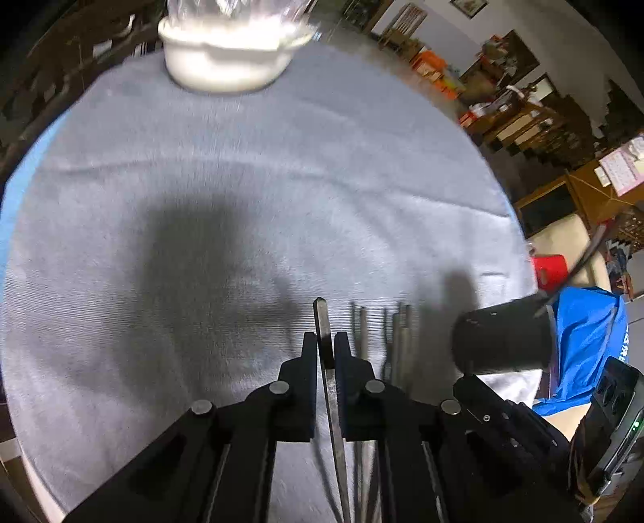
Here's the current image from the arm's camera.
- What depth does the camera see the grey cloth seen at <241, 169> at? Roughly is fine. Use a full sentence.
- The grey cloth seen at <241, 169> is at a depth of 19 cm.
- What depth does the camera see the flat steel utensil seen at <322, 322> at? Roughly is fine. Use a full sentence.
- The flat steel utensil seen at <322, 322> is at a depth of 14 cm.
- What depth does the camera see the holder seen at <503, 337> at? Roughly is fine. Use a full sentence.
- The holder seen at <503, 337> is at a depth of 16 cm.
- What depth does the camera see the spot at <172, 98> at? Roughly is fine. Use a full sentence.
- The spot at <172, 98> is at a depth of 18 cm.
